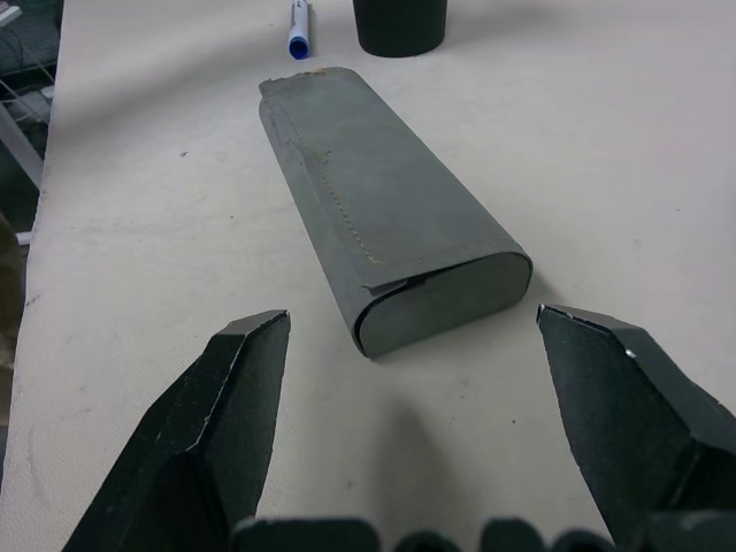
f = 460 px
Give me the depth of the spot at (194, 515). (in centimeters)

6.2 cm

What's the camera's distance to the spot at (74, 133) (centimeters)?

25.2 cm

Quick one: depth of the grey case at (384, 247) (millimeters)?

123 mm

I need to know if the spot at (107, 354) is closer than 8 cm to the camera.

no

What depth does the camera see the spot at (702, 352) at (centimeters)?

12.7 cm

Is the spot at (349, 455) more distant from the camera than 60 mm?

yes

